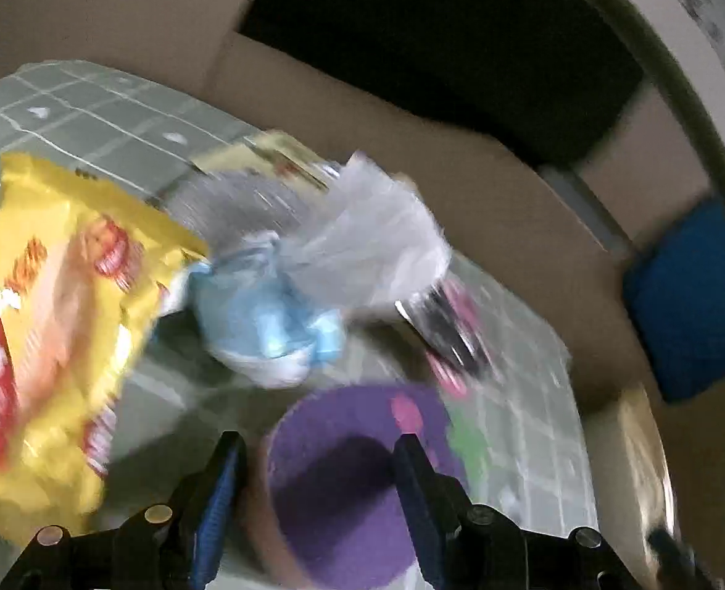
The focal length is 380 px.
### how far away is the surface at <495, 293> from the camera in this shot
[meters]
Around 0.358 m.

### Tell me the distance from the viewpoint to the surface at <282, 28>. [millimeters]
Around 249 mm.

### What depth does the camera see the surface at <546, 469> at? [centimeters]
Around 23.3 cm.

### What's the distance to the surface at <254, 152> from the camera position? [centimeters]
Around 25.0 cm.

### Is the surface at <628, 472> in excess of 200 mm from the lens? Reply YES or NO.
YES.

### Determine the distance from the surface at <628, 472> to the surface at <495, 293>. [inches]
Around 8.9 in.

